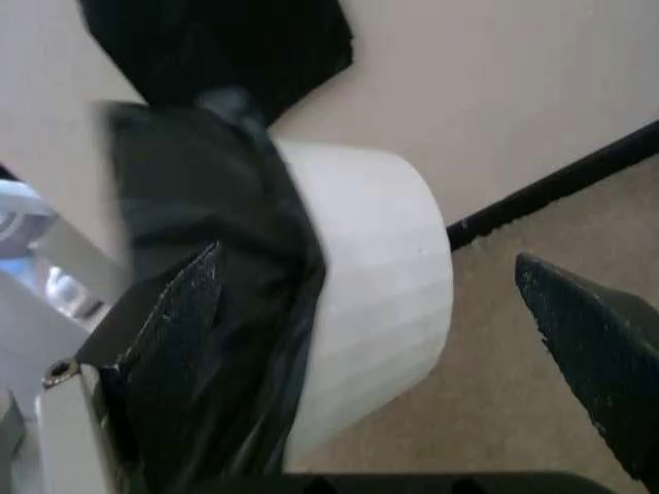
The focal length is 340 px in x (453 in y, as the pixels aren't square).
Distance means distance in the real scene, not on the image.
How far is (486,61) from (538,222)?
29.2cm

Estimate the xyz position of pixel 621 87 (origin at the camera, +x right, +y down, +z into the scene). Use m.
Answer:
(0.493, -0.198, 0.543)

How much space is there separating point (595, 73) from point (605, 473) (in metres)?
0.453

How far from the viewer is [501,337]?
0.606 meters

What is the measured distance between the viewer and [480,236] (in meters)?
0.726

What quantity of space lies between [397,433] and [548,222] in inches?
17.05

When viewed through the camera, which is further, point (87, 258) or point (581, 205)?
point (87, 258)

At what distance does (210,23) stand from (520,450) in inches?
26.67

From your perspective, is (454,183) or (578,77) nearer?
(578,77)

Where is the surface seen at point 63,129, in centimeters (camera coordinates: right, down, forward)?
(-50.4, -17.2, 64.2)

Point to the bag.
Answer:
(206, 197)

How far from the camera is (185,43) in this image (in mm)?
500

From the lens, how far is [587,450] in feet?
1.508

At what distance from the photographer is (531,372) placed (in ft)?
1.797

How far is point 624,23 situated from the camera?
0.490 metres

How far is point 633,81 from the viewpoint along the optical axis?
537 mm

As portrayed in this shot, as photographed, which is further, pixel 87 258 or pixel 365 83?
pixel 87 258

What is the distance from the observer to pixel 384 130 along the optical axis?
0.613 meters
